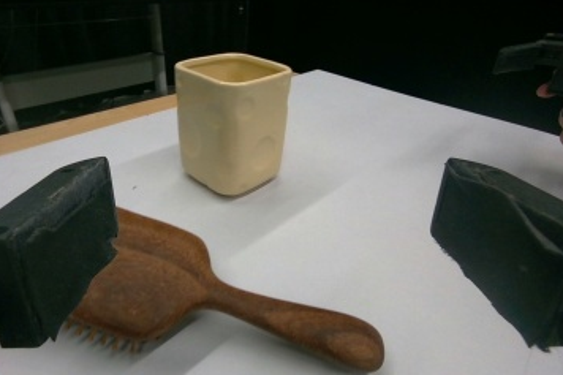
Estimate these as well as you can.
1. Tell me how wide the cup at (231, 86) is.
The cup at (231, 86) is approximately 9.6 centimeters in width.
